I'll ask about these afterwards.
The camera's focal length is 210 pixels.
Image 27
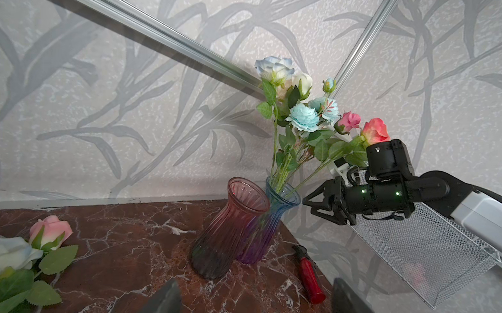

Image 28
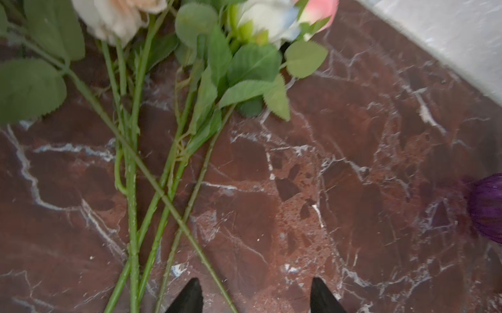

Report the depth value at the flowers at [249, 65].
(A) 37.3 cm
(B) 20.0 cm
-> B
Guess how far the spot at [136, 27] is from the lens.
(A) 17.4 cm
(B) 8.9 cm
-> A
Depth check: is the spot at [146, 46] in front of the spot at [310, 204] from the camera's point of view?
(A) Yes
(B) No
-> A
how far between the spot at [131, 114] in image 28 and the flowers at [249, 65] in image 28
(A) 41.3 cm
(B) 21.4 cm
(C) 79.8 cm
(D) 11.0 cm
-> D
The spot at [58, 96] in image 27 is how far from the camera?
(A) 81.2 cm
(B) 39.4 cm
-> B
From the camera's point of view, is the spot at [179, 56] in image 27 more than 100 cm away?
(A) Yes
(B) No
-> B
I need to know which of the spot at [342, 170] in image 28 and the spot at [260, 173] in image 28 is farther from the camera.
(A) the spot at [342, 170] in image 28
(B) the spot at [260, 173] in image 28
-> A
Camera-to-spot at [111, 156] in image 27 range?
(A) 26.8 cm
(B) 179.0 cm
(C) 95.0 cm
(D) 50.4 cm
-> D
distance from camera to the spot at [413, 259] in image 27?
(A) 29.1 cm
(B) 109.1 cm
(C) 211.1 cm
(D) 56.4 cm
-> D
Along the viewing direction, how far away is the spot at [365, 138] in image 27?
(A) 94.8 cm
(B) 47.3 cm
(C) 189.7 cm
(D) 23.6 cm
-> B
